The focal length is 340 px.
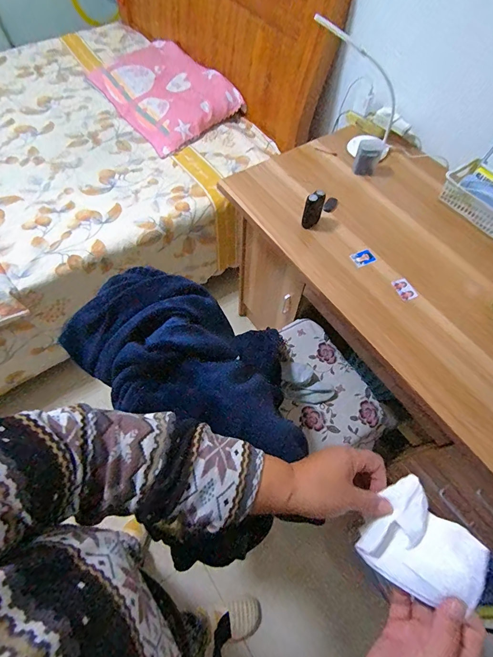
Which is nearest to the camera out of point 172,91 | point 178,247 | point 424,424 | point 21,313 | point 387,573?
point 387,573

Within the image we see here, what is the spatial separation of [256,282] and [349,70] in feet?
2.356

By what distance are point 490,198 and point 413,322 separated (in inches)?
15.42

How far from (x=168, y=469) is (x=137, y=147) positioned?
1.493 m

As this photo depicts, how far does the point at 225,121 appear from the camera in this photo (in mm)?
1506

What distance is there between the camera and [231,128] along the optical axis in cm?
150.4

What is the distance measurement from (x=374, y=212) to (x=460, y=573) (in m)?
0.913

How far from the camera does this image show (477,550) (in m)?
0.321

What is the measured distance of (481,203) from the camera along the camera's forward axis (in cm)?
87.4

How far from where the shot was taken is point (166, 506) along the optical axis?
324mm

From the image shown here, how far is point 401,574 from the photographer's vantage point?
1.150ft

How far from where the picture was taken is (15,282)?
1081mm

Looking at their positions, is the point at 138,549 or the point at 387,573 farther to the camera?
the point at 138,549

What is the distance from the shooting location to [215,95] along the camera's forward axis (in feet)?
4.737

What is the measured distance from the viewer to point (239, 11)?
52.77 inches

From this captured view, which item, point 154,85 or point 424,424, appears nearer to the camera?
point 424,424

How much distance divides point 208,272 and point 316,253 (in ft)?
2.501

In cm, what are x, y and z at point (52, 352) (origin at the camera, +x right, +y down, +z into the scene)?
(-74.7, 9.1, 132.5)

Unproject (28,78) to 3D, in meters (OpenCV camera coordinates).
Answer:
(-1.089, -1.249, 1.725)

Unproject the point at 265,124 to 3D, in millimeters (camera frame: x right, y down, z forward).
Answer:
(76, -824, 1390)

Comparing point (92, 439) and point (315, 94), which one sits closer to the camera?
point (92, 439)

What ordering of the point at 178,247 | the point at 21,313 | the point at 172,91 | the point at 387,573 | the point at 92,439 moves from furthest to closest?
the point at 172,91, the point at 178,247, the point at 21,313, the point at 387,573, the point at 92,439

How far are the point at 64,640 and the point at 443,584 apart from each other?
32.4cm
